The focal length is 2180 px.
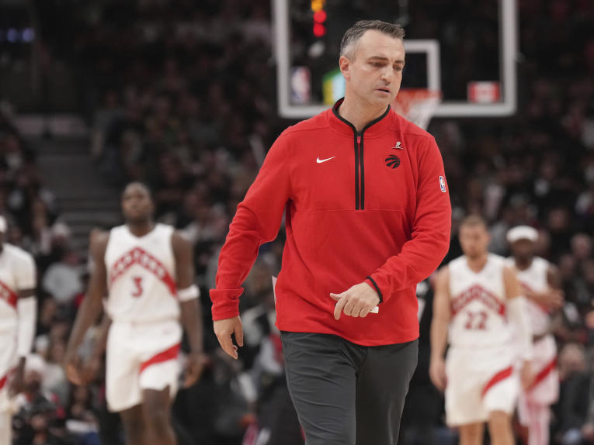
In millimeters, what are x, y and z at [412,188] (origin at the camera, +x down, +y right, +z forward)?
(-144, 483, 9108)

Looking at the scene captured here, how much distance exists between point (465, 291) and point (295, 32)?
6.25 meters

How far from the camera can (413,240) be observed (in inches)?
346

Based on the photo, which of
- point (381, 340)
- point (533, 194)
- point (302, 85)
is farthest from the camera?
point (533, 194)

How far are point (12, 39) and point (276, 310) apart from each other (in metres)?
27.5

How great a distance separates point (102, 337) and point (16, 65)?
19309mm

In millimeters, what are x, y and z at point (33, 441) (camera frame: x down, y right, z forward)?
(1822, -2186, 18131)

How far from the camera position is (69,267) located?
26759 millimetres

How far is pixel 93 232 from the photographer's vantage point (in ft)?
57.6

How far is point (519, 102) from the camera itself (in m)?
22.6

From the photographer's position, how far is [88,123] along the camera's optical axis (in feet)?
119

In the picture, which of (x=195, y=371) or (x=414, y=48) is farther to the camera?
(x=414, y=48)

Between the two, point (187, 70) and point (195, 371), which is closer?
point (195, 371)

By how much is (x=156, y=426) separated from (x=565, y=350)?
8.54m

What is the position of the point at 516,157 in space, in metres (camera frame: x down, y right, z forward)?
(-0.98, 3.34, 33.15)

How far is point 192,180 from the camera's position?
30.6 m

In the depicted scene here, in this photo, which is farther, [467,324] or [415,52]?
[415,52]

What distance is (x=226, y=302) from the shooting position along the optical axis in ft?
29.7

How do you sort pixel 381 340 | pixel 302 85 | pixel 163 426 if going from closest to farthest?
pixel 381 340
pixel 163 426
pixel 302 85

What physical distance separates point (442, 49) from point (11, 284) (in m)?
7.62

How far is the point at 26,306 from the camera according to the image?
16928 mm

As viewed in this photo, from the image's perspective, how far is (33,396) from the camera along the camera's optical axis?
1960cm

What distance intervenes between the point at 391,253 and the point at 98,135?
84.9 feet
